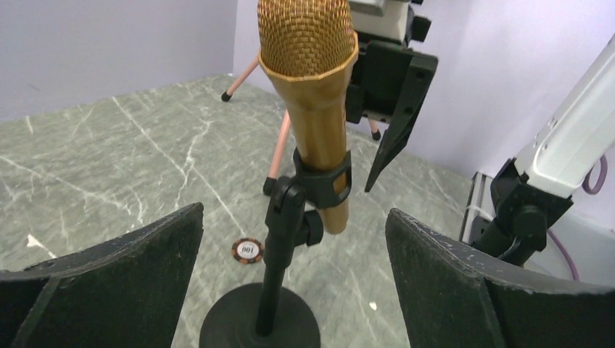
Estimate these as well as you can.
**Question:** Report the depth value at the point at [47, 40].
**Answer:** It's about 20.3 inches away.

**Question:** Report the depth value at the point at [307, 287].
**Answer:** It's about 14.3 inches away.

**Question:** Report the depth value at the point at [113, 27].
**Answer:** It's about 23.4 inches away.

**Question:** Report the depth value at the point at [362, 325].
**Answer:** It's about 13.3 inches away.

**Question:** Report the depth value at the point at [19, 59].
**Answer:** It's about 19.6 inches away.

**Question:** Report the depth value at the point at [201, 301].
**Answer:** It's about 12.8 inches away.

